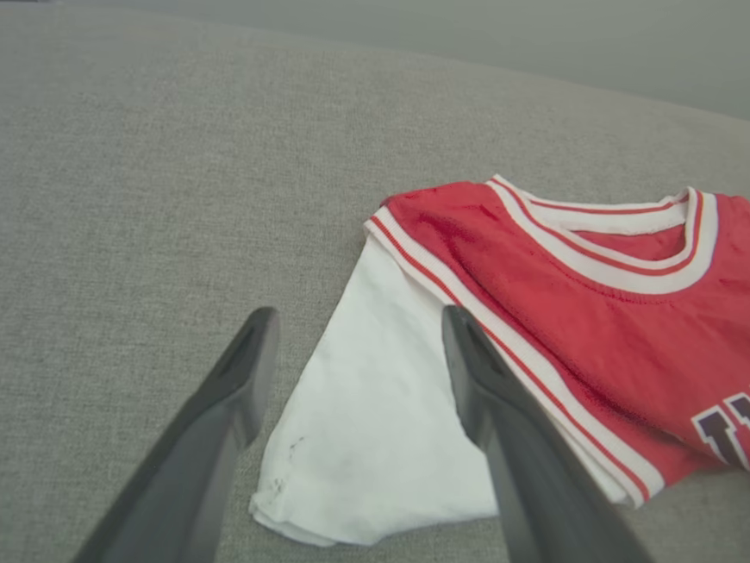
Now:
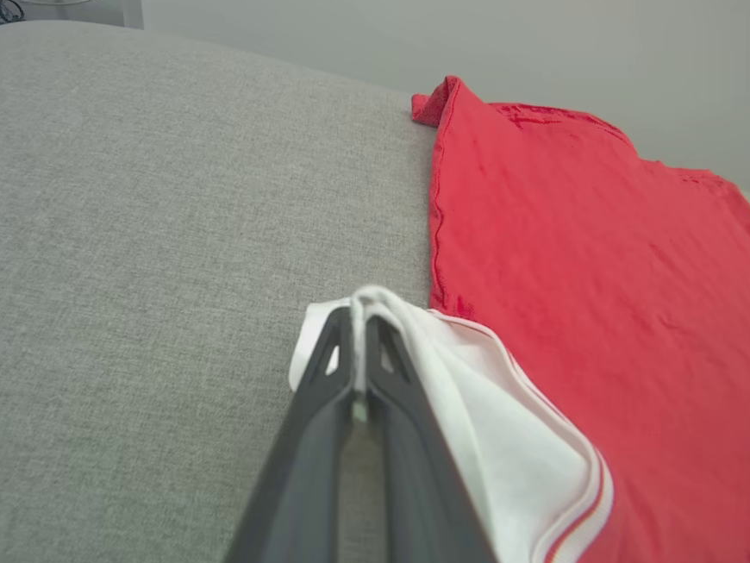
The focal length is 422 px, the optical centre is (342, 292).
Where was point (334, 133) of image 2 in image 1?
[259, 106]
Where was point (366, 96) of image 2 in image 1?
[298, 55]
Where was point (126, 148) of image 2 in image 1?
[13, 159]
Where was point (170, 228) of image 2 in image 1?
[66, 252]
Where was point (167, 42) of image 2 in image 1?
[65, 15]
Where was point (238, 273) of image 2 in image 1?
[148, 298]
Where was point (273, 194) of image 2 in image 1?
[187, 193]
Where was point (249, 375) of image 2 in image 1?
[165, 420]
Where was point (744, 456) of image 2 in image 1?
hidden
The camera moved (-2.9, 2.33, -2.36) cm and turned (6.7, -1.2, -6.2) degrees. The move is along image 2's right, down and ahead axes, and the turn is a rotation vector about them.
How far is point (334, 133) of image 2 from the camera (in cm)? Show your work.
Same point in image 1: (259, 106)
Lens distortion: small
Corrected for the turn = (259, 106) rotated by (-6.7, 1.2, 6.2) degrees = (289, 156)
Shift in x = 289 - 334 = -45 px
Pixels from centre = 289 - 342 = -53 px
Depth = (focal length * move right - pixels from centre * move ahead) / shift = (422 * (-2.9) - (-53) * (-2.36)) / (-45) = (-1223.8 - 125.08) / (-45) = -1348.88 / (-45) = 30.0 cm
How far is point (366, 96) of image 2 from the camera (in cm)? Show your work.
Same point in image 1: (298, 55)
Lens distortion: small
Corrected for the turn = (298, 55) rotated by (-6.7, 1.2, 6.2) degrees = (331, 114)
Shift in x = 331 - 366 = -35 px
Pixels from centre = 331 - 342 = -11 px
Depth = (focal length * move right - pixels from centre * move ahead) / shift = (422 * (-2.9) - (-11) * (-2.36)) / (-35) = (-1223.8 - 25.96) / (-35) = -1249.76 / (-35) = 35.7 cm
